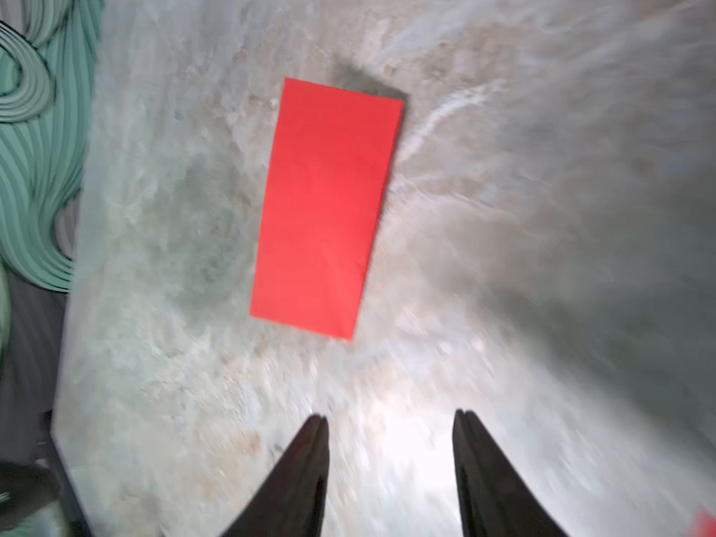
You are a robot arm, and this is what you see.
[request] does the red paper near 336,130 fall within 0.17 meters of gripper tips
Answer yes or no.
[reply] yes
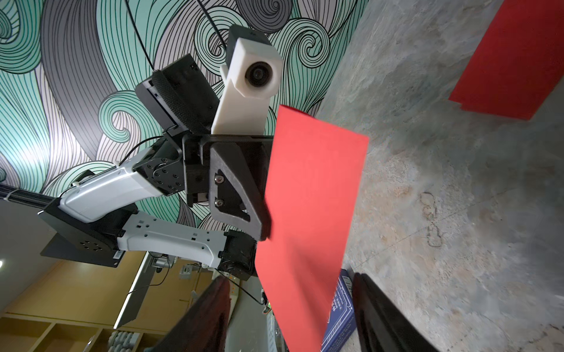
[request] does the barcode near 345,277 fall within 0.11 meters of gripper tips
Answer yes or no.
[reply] no
